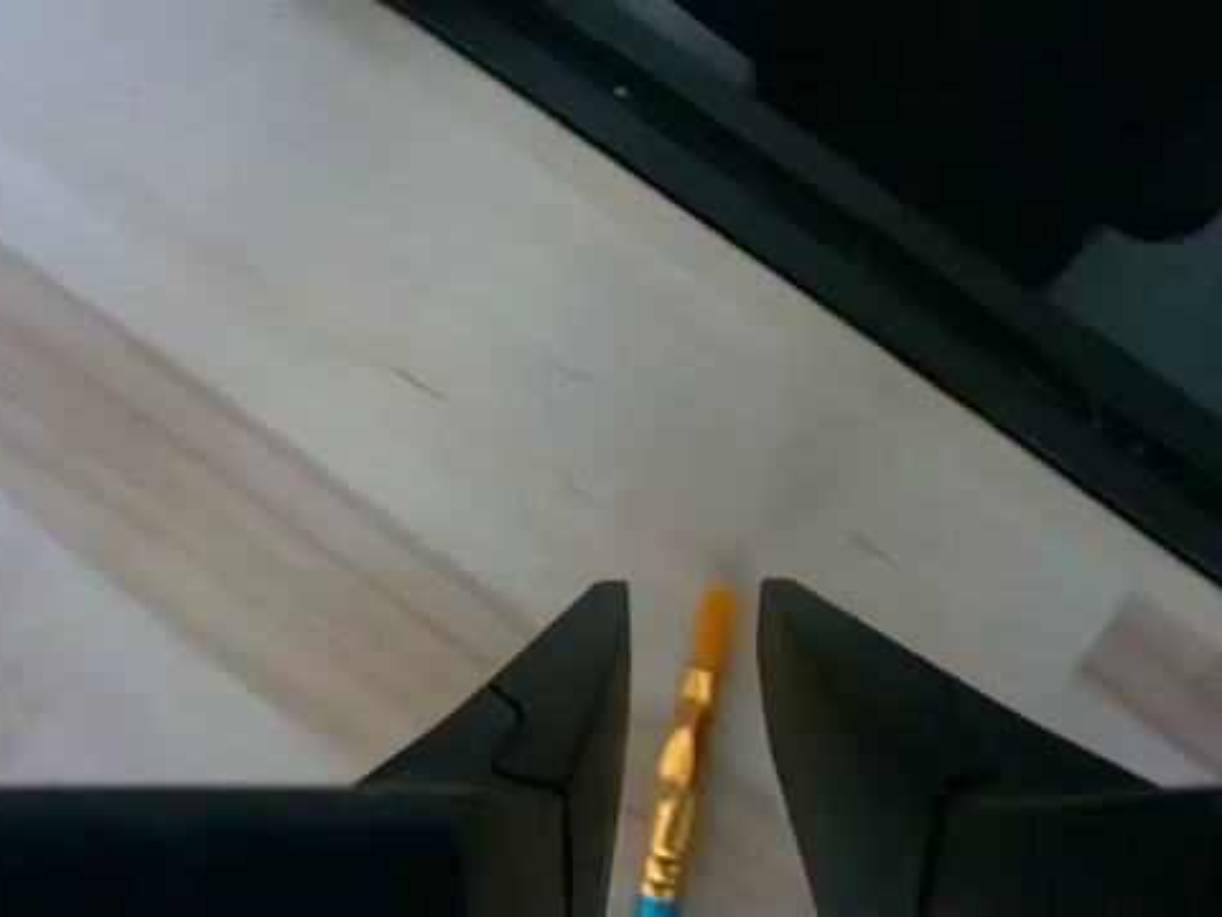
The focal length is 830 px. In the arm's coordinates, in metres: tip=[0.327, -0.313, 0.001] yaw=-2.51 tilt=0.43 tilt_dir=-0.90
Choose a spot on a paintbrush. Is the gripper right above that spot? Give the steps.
Paintbrush: pixel (686, 739)
Going straight down, the gripper lands at: (691, 604)
Error right in the picture ~ -0.001 m
Error up in the picture ~ -0.019 m
Picture right, in the arm's axes = (cos(yaw), sin(yaw)) = (cos(-2.51), sin(-2.51)) = (-0.807, -0.590)
Picture up, in the arm's axes = (-sin(yaw), cos(yaw)) = (0.590, -0.807)
Move = error right * picture right + error up * picture up = -0.001 * (-0.807, -0.590) + (-0.019) * (0.590, -0.807) = (-0.010, 0.016) m
Goal = tip + move = (0.327, -0.313) + (-0.010, 0.016) = (0.317, -0.297) m
Distance to move = sqrt((-0.010)**2 + 0.016**2) = 0.019 m
Lined up (within 0.02 m)? 0.019 < 0.02, so yes
